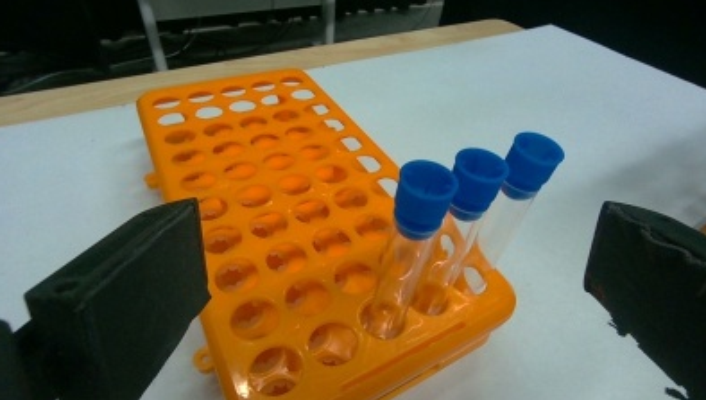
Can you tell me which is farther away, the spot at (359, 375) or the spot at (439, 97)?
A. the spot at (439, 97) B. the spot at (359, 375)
A
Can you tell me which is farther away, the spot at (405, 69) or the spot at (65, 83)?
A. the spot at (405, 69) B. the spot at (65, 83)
B
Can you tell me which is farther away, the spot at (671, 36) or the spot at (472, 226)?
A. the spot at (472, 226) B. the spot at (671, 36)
B
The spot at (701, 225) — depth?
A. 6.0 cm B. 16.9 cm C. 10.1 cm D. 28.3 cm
D
